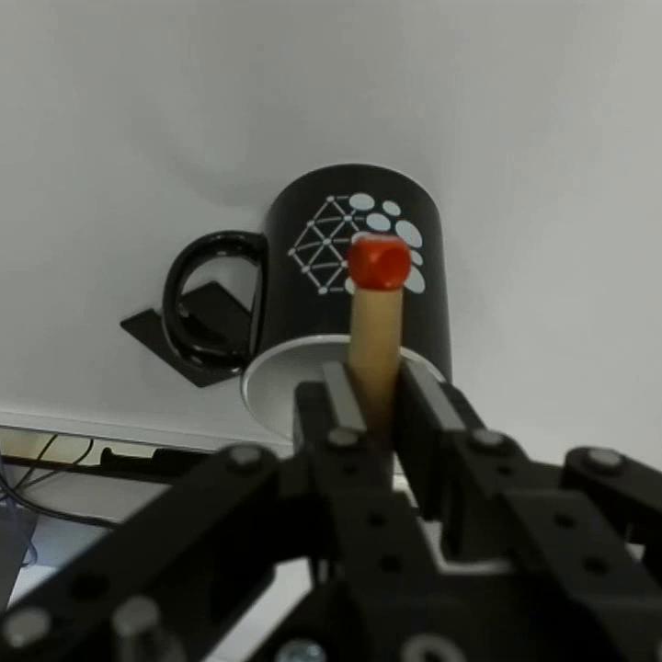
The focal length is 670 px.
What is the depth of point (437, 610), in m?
0.078
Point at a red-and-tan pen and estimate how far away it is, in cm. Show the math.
Pixel: (378, 256)
Edge pixels: (350, 338), (401, 338)
Span in pixels = 401 − 350 = 51 px
Real span ≈ 1.2 cm
Depth = focal length × real span / span in pixels = 670 × 1.2 / 51 = 15.8 cm
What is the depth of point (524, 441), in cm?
44.5
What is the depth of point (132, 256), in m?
0.357
